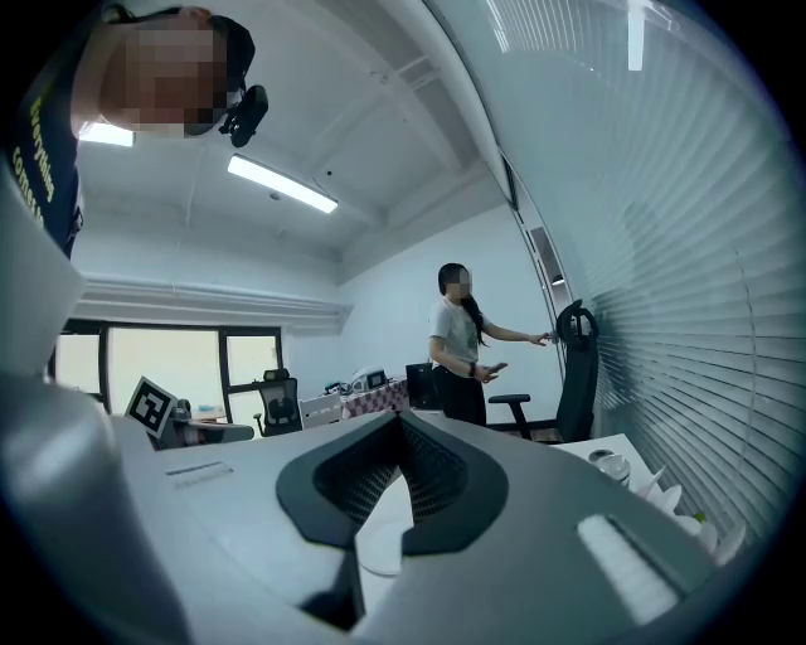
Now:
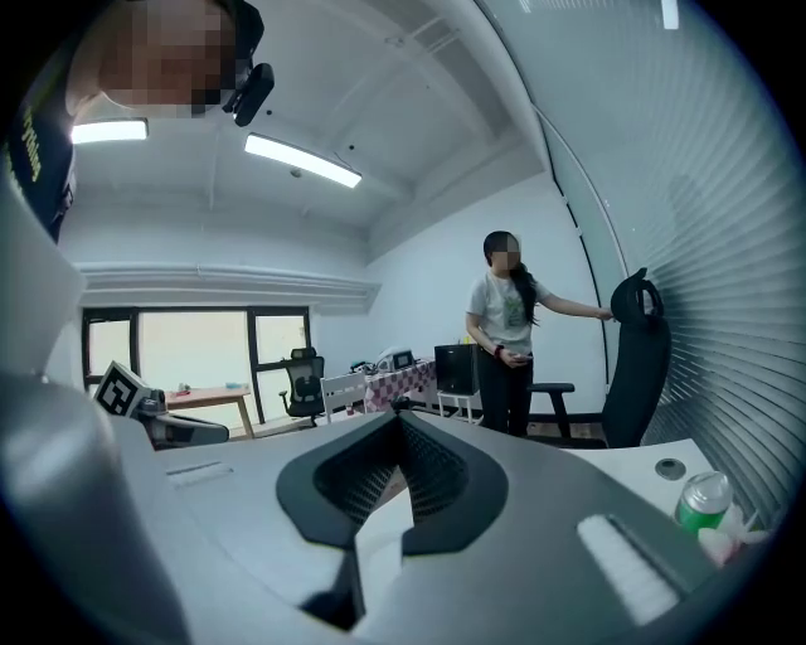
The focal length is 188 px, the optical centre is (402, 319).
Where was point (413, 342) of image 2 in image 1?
[385, 362]
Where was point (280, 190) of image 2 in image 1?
[256, 210]
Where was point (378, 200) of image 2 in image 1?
[352, 224]
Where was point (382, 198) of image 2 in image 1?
[356, 223]
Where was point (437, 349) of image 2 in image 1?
[408, 368]
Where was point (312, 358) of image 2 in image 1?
[285, 379]
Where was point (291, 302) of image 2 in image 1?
[264, 323]
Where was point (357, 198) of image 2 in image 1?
[331, 222]
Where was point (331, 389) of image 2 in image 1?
[307, 411]
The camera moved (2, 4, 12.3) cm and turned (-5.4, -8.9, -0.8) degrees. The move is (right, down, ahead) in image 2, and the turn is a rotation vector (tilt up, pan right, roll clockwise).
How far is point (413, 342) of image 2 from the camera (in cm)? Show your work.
Same point in image 1: (385, 362)
Lens distortion: small
Corrected for the turn = (385, 362) rotated by (5.4, 8.9, 0.8) degrees = (414, 344)
Shift in y = 344 - 342 = 2 px, too small to triangulate
Depth: about 275.0 cm
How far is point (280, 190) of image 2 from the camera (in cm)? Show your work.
Same point in image 1: (256, 210)
Lens distortion: too large to triangulate
Depth: about 222.7 cm
